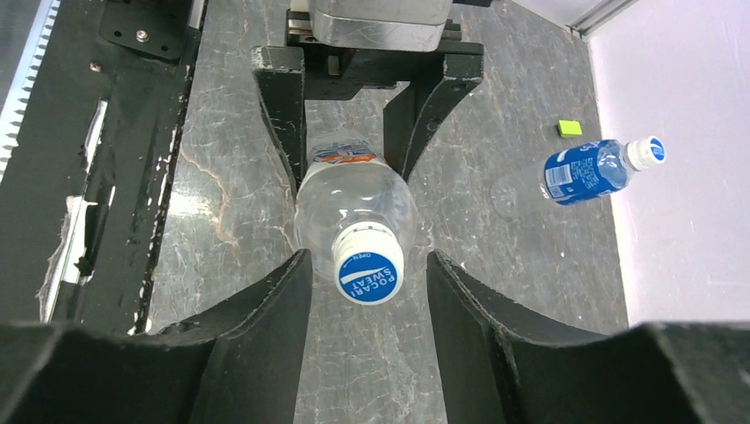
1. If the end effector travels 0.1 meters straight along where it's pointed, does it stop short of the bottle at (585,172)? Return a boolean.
True
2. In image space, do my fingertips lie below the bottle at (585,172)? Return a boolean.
True.
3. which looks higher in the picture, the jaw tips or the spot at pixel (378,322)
In the picture, the jaw tips appear higher than the spot at pixel (378,322).
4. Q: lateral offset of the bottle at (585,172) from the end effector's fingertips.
Best guess: 0.235 meters to the right.
